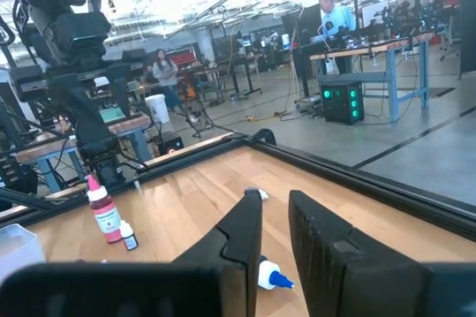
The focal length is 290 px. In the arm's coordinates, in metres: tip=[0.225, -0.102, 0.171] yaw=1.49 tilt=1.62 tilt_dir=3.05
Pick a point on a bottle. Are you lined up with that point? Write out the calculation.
Bottle: pixel (105, 211)
Going straight down, the gripper lands: below the picture
Offset right in the picture ≈ -0.280 m
Offset up in the picture ≈ 0.322 m
Picture right, in the arm's axes = (cos(yaw), sin(yaw)) = (cos(1.49), sin(1.49)) = (0.081, 0.997)
Picture up, in the arm's axes = (-sin(yaw), cos(yaw)) = (-0.997, 0.081)
Move = offset right × picture right + offset up × picture up = -0.280 × (0.081, 0.997) + 0.322 × (-0.997, 0.081) = (-0.344, -0.253) m
Target = tip + move = (0.225, -0.102) + (-0.344, -0.253) = (-0.119, -0.355) m
Distance to move = √((-0.344)² + (-0.253)²) = 0.427 m
Lined up (within 0.02 m)? 0.427 ≥ 0.02, so no
